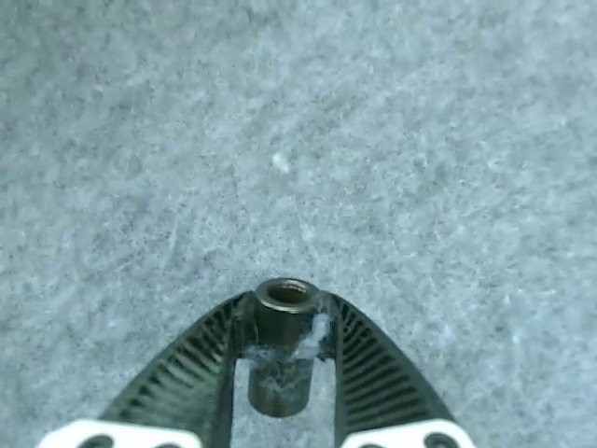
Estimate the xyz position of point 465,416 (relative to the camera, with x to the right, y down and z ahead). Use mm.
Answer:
(51, 63, 139)

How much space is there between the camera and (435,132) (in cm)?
15.1

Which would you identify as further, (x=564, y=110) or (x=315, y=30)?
(x=315, y=30)

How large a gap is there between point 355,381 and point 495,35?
0.13m

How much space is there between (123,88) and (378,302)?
0.469ft

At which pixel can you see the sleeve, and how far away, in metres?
(280, 351), 0.112 metres

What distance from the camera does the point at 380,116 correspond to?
6.16 inches

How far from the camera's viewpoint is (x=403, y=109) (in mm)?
155

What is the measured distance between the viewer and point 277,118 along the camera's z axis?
167 mm

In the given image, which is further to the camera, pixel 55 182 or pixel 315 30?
pixel 55 182

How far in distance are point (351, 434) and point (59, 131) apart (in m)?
0.19

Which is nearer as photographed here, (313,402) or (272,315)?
(272,315)

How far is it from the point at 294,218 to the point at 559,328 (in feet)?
0.32

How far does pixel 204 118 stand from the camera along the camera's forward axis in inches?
6.88

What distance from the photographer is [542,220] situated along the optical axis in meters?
0.14

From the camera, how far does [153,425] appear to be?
0.08 meters

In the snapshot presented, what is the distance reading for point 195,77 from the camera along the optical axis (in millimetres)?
178

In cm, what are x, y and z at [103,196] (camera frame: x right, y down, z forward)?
(-9.0, -1.2, 18.3)
